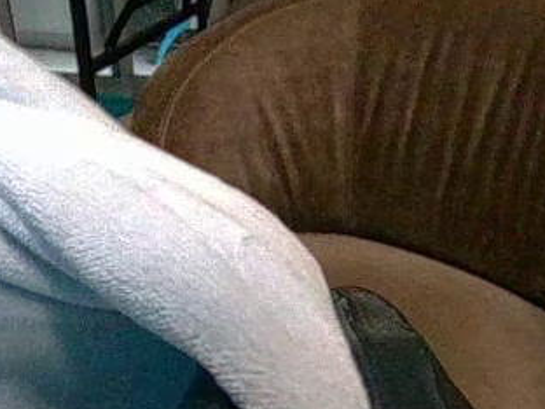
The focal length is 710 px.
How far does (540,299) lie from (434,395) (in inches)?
35.10

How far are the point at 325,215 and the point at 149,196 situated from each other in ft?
3.18

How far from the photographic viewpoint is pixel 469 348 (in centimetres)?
79.5

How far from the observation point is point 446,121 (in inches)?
37.00

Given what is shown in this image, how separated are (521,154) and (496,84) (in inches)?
3.76

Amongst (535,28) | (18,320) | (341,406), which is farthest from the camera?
(535,28)

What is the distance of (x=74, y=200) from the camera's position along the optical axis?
0.07m

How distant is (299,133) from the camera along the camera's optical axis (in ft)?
3.27

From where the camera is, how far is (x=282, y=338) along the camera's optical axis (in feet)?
0.21

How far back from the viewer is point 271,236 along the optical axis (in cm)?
7.5

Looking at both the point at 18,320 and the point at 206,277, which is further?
the point at 18,320

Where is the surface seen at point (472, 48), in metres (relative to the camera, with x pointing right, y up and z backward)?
(0.255, 0.198, -0.933)

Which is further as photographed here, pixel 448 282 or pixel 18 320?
pixel 448 282

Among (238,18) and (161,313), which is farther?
(238,18)

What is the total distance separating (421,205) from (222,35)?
0.36 meters

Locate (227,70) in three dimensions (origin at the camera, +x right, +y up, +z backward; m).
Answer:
(-0.062, 0.178, -0.969)

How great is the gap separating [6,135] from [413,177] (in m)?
0.91

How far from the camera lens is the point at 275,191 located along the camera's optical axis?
3.308ft

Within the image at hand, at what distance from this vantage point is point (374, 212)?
3.316ft

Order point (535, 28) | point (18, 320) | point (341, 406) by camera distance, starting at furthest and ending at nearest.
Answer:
point (535, 28)
point (18, 320)
point (341, 406)

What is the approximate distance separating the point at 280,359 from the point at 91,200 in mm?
25

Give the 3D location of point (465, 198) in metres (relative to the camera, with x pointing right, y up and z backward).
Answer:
(0.249, 0.006, -0.931)

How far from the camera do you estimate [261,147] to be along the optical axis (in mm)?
987
